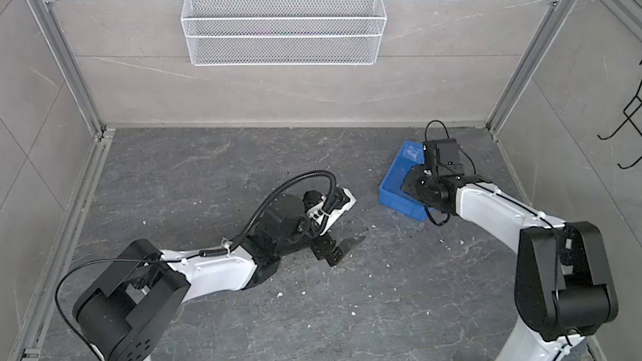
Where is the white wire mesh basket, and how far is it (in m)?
(338, 33), 0.900 m
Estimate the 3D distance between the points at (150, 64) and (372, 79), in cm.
60.3
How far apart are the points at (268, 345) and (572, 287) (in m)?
0.547
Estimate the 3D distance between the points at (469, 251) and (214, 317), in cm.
60.7
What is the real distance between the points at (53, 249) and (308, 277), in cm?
63.5
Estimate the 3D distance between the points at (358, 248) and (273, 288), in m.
0.224
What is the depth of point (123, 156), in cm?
116.5
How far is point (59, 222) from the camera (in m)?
1.082
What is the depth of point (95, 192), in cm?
108.9
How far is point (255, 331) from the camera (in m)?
0.859
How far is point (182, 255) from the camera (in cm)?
55.4
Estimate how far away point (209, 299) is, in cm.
90.0
